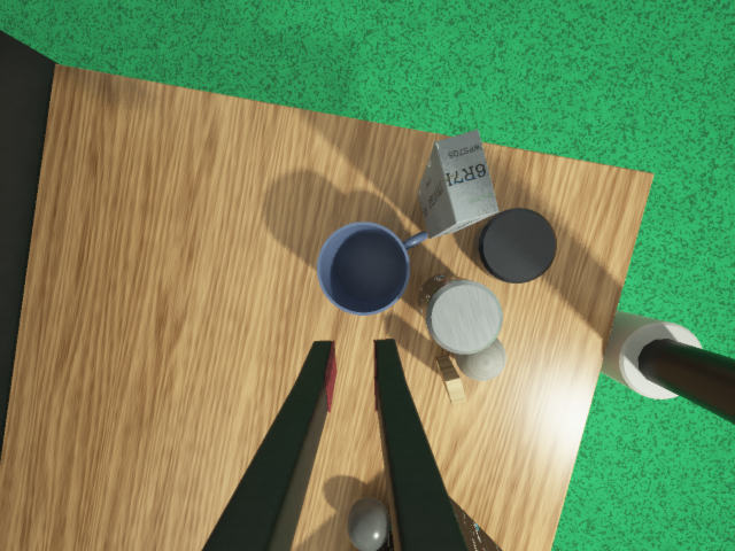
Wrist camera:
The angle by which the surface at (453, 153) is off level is 0 deg.
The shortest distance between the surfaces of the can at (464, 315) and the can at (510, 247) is 0.025 meters.
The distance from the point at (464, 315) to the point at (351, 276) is 0.168 meters.
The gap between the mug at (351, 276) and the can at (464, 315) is 0.022 meters.
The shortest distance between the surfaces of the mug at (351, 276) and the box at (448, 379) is 0.094 meters.
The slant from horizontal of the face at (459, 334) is 0 deg.
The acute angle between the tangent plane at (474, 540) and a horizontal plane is 90 deg.
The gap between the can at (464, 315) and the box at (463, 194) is 0.045 meters.
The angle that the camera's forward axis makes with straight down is 6 deg.
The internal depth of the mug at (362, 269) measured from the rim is 0.087 meters.
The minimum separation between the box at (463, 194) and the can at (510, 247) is 0.025 meters.
